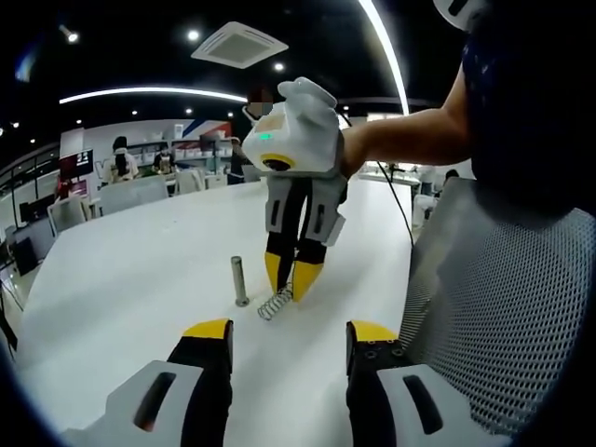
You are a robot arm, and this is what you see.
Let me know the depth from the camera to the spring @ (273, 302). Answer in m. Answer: The depth is 0.201 m.
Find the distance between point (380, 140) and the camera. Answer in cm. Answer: Point (380, 140) sits about 21.0 cm away.
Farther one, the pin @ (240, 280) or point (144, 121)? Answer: Point (144, 121), by depth.
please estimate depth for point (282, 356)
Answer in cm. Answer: 14.5 cm, roughly.
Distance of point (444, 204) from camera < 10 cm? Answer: no
